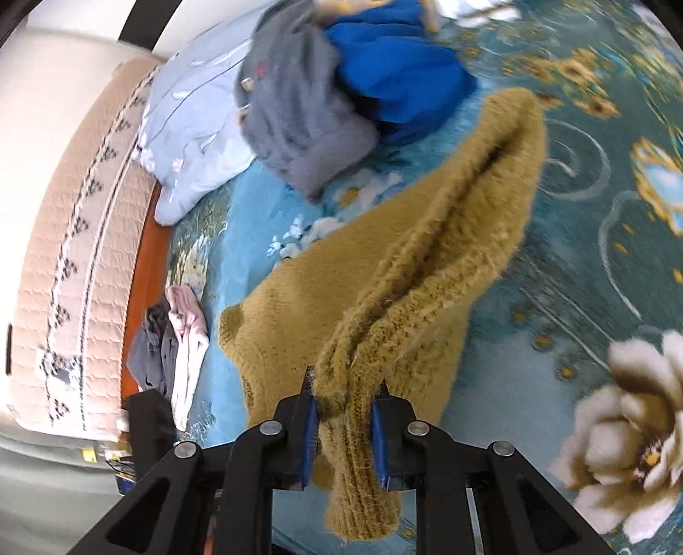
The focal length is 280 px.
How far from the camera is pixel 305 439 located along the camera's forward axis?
0.233 feet

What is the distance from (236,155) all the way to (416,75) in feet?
1.623

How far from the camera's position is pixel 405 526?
17.7 centimetres

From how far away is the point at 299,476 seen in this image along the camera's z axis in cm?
5.8

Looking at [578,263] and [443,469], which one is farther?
[578,263]

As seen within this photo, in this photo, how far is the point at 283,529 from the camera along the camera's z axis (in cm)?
27.4

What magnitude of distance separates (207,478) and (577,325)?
0.717 feet

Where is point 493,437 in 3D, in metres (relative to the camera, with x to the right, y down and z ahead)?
(0.114, 0.116, 0.162)

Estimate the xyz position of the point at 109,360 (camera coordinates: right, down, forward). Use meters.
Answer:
(-0.789, 0.264, 0.686)

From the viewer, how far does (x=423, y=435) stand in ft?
0.223

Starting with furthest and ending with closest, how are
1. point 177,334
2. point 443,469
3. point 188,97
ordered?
point 188,97 > point 177,334 > point 443,469

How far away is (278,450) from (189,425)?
0.666 metres

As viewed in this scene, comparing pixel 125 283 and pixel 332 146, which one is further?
pixel 125 283

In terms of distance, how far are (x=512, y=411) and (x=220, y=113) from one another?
0.854 m

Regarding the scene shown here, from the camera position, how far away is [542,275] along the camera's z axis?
169 mm

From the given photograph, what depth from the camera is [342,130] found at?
0.236 m

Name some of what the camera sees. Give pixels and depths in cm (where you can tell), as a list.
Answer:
- beige quilted headboard [73, 252]
- bedspread [611, 183]
- pale blue pillow [193, 133]: 68.0 cm
- grey fleece garment [298, 96]: 22.6 cm
- bright blue garment [395, 64]: 19.7 cm

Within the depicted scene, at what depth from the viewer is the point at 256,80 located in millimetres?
249
